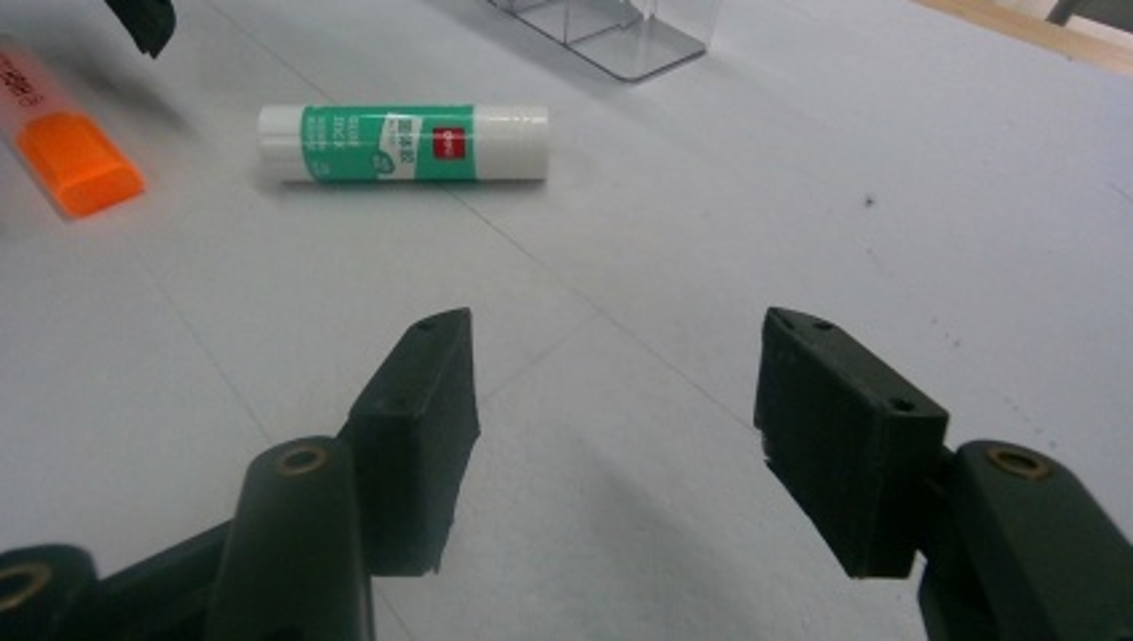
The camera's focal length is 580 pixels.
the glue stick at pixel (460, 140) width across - 2.3 centimetres
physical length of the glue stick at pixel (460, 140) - 9.4 centimetres
